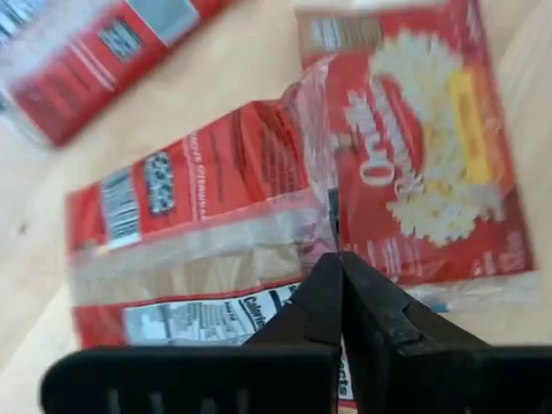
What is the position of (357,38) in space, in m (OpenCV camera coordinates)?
(0.045, -0.094, 0.205)

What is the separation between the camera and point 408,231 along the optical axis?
182 millimetres

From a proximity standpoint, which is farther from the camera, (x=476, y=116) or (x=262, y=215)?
(x=476, y=116)

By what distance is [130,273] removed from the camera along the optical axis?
179mm

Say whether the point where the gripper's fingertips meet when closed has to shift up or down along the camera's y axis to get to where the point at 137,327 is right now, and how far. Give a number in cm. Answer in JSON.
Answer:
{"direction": "down", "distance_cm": 3.5}

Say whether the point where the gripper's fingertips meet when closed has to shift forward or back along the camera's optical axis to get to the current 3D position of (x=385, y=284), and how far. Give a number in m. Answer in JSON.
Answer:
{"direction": "back", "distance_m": 0.028}

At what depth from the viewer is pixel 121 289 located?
182mm

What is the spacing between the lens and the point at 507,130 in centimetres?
19.6

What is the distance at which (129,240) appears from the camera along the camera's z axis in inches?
7.10

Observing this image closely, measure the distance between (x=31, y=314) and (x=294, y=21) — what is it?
0.22m

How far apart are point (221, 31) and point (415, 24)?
0.11 meters

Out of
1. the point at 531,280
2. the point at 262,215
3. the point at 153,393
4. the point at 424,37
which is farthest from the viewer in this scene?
the point at 424,37

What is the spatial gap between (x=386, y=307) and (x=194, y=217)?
0.11 meters

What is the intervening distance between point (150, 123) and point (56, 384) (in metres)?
0.20

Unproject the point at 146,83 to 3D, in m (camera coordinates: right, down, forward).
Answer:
(-0.076, -0.073, 0.227)

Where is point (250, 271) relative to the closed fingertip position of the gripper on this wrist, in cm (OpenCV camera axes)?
(-2.9, 0.6, 4.5)

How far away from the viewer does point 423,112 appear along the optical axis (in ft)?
0.63

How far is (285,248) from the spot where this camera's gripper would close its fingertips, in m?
0.04

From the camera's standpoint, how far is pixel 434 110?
7.58 inches

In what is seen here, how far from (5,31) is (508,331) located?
0.33 metres

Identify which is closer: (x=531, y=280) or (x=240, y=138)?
(x=240, y=138)

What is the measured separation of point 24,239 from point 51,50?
110 millimetres

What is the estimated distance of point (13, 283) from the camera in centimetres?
21.4

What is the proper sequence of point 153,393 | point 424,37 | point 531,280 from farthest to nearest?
point 424,37, point 531,280, point 153,393

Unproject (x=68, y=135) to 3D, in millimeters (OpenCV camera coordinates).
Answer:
(-119, -41, 223)

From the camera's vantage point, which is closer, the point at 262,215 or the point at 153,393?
the point at 153,393

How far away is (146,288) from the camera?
6.90 inches
